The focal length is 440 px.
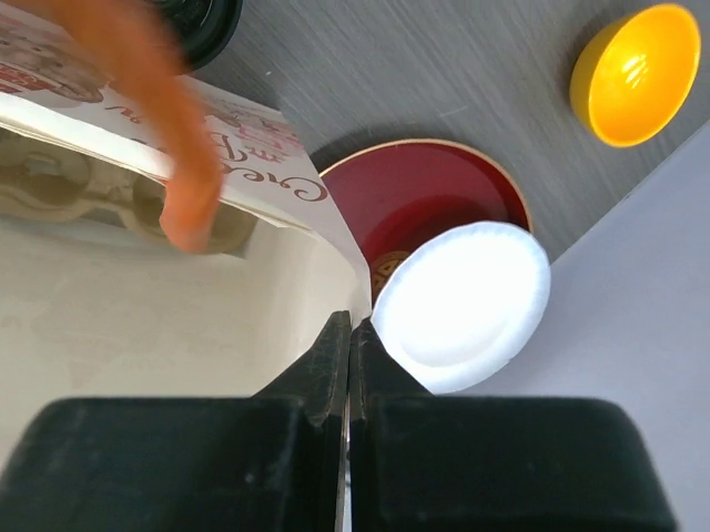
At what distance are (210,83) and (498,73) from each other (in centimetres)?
24.8

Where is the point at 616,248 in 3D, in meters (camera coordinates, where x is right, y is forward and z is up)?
(0.309, 0.513, 0.020)

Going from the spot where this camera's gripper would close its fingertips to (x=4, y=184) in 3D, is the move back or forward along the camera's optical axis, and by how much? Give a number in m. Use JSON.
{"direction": "forward", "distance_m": 0.122}

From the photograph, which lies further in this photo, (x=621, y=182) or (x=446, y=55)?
(x=621, y=182)

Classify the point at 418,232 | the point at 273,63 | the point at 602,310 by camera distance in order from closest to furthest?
the point at 273,63
the point at 418,232
the point at 602,310

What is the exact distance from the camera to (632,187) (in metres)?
0.504

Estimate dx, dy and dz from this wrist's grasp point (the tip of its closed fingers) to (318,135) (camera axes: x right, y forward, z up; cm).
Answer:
(-2.9, 21.5, 12.7)

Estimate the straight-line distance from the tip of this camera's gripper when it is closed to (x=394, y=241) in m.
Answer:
0.291

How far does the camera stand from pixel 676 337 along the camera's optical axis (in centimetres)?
42.3

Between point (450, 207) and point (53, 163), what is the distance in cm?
33.2

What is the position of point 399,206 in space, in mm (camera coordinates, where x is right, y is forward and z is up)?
(41, 418, 57)

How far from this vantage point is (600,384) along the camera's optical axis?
44.5 cm

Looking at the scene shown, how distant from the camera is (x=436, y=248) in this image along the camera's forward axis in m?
0.404

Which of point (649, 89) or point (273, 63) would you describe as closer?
point (273, 63)

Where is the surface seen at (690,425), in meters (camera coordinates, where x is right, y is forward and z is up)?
(0.293, 0.377, -0.140)

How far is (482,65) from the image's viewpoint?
37.9cm

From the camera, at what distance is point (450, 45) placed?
36.2 centimetres

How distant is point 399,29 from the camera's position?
0.344 m

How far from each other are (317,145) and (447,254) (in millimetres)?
158

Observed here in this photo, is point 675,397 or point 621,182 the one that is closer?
point 675,397

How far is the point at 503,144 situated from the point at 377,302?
0.646 ft

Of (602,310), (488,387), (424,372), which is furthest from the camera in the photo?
(488,387)

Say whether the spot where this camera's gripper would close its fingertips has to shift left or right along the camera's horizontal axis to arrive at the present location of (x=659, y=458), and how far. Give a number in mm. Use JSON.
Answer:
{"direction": "right", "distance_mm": 24}

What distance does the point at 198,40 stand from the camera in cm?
20.9

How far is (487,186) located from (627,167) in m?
0.186

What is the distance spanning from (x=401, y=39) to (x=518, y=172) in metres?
0.184

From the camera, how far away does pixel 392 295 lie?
0.415 metres
